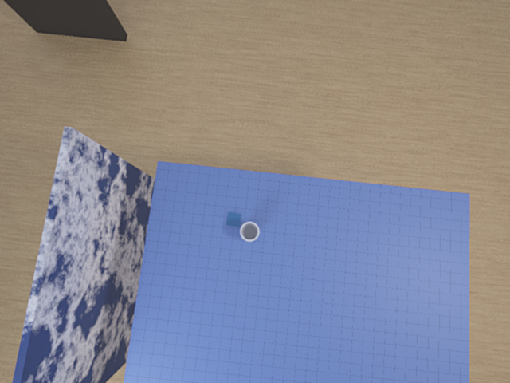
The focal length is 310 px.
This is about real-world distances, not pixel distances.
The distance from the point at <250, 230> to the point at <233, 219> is 7.1 centimetres.
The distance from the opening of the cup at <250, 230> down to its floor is 5.6 centimetres.
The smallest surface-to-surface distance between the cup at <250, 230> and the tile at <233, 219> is 1.3 centimetres.
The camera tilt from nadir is 9 degrees.
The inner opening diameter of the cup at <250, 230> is 5.4 centimetres.
